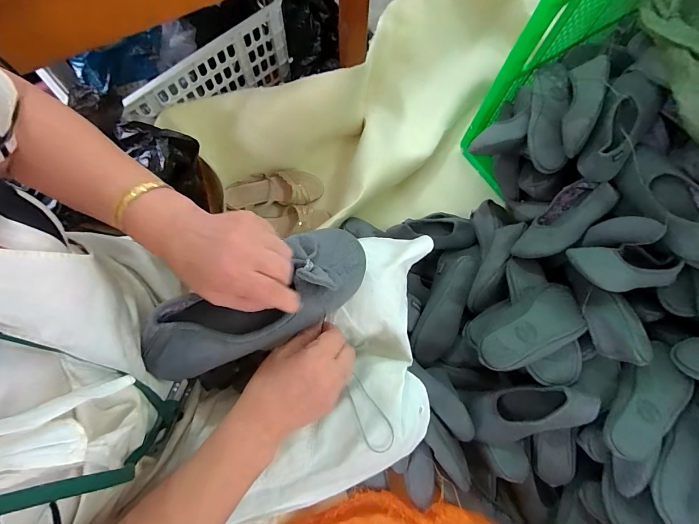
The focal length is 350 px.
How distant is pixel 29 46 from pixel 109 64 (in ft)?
1.059

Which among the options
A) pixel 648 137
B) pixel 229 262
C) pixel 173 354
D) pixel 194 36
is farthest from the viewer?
pixel 194 36

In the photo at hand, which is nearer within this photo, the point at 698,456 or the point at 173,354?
the point at 173,354

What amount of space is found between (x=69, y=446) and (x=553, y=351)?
2.159 ft

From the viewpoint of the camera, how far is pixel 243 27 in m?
0.733

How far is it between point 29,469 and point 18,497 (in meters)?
0.012

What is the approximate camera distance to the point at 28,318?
0.212 meters

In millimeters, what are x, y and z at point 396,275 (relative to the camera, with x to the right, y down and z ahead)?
(56, 17, 420)

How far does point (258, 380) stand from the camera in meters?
0.323

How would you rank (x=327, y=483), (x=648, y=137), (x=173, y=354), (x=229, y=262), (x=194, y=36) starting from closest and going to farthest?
(x=229, y=262), (x=173, y=354), (x=327, y=483), (x=648, y=137), (x=194, y=36)

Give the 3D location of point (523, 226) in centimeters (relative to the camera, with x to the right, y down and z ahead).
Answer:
(37.5, -7.7, 75.5)

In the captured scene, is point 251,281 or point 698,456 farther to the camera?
point 698,456

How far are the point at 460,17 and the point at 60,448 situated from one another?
4.062 feet

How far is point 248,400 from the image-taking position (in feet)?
1.042

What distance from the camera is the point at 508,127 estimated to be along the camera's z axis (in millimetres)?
705

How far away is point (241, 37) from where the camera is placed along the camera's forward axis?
0.749m

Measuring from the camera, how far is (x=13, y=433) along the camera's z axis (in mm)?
187

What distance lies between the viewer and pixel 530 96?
0.715 meters

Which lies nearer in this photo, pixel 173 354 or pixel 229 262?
pixel 229 262

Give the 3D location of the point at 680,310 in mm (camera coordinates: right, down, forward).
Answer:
(625, 93, 663)

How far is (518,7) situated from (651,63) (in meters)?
0.474

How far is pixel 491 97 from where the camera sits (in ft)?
2.577

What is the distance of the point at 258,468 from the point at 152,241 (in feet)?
0.730
